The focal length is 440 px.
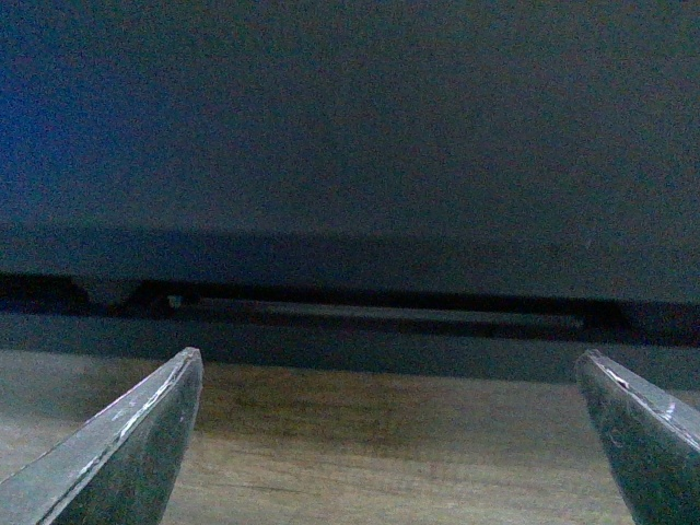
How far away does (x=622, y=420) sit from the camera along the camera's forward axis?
0.086m

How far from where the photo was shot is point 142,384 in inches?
3.33

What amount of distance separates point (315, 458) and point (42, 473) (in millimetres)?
317

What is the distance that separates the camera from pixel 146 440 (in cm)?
7.8

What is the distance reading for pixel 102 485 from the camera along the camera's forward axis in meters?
0.067

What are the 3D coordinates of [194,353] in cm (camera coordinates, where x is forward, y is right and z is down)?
(9.7, -3.5, 1.9)

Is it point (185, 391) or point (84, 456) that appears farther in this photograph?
point (185, 391)

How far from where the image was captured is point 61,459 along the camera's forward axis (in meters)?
0.066

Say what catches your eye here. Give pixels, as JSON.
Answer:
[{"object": "wood-grain panel", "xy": [383, 448]}]

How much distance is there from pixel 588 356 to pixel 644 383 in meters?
0.014

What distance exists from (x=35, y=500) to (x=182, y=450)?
0.034 meters

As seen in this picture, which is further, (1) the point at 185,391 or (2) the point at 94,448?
(1) the point at 185,391

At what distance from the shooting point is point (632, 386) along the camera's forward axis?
0.277ft

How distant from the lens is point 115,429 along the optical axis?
72 millimetres

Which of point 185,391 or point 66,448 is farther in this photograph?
point 185,391

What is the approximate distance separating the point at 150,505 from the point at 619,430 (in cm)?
9.3

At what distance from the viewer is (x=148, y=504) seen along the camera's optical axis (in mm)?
80

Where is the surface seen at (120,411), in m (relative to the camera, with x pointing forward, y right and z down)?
(0.076, -0.040, 0.025)
